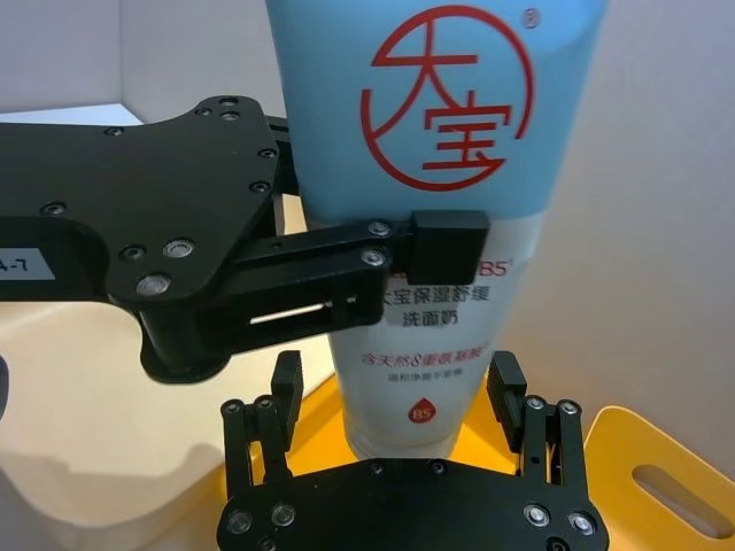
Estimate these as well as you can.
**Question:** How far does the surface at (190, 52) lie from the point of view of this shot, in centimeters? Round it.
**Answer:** Approximately 57 centimeters.

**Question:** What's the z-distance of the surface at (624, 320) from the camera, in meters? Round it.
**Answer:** Approximately 0.35 meters.

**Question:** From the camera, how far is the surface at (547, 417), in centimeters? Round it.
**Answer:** Around 14 centimeters.

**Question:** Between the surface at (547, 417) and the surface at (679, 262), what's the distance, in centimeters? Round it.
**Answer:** The distance is about 24 centimeters.

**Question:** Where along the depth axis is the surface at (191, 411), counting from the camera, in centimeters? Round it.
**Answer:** Around 38 centimeters.

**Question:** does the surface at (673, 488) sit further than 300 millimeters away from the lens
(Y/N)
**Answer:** Y

